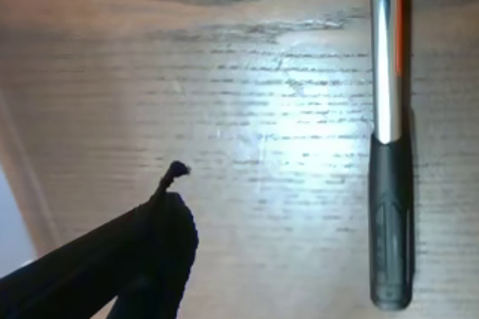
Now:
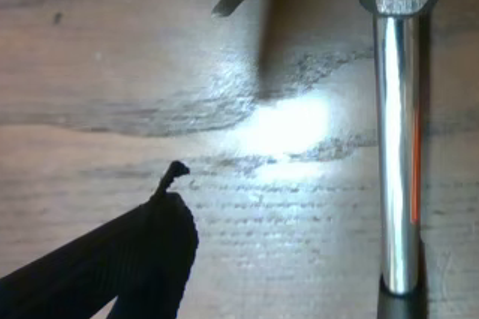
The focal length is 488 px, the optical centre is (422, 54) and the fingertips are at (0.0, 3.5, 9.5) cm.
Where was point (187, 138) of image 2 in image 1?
[227, 7]
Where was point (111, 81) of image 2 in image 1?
out of view
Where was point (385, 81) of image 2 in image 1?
out of view
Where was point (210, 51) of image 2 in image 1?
out of view
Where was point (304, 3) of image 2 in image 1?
out of view
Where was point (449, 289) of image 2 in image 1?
[430, 154]
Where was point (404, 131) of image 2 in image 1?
[389, 0]
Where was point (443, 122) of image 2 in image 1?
out of view
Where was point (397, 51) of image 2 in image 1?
out of view
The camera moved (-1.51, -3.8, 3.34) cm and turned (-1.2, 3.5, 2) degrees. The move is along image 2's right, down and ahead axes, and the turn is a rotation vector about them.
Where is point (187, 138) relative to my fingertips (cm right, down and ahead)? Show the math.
In image 1: (227, 7)
Lens distortion: small
With the camera's turn undone = (227, 7) rotated by (1.2, -3.5, -2) degrees = (189, 3)
Shift in y = 3 - 138 = -135 px
Pixels from centre = 3 - 54 = -51 px
Depth = (focal length · move down - pixels from centre · move ahead) / shift = (488 · (-3.8) - (-51) · 3.34) / (-135) = (-1854.4 - (-170.34)) / (-135) = -1684.06 / (-135) = 12.5 cm
Right of the camera = (x - centre x) · depth / focal length = (187 - 422) · 12.5 / 488 = -6.0 cm
Down from the camera = (y - centre y) · depth / focal length = (138 - 54) · 12.5 / 488 = 2.2 cm
Offset = (right, down, depth) - fingertips = (-6.0, 2.2, 12.5) - (0.0, 3.5, 9.5) = (-6.0, -1.3, 3.0) cm
If I closed now, would that point be between the fingertips? no
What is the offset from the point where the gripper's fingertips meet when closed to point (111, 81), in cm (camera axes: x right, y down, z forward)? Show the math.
In image 1: out of view, so can't triangulate
Estimated depth ≈ 11.6 cm
Right of the camera = (x - centre x) · depth / focal length = (111 - 422) · 11.6 / 488 = -7.4 cm
Down from the camera = (y - centre y) · depth / focal length = (81 - 54) · 11.6 / 488 = 0.6 cm
Offset = (right, down, depth) - fingertips = (-7.4, 0.6, 11.6) - (0.0, 3.5, 9.5) = (-7.4, -2.9, 2.1) cm
If I closed now, would that point be between the fingertips? no
